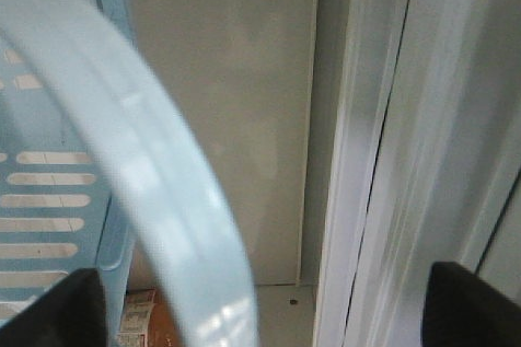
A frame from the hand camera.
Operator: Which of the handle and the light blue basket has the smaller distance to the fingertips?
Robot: The handle.
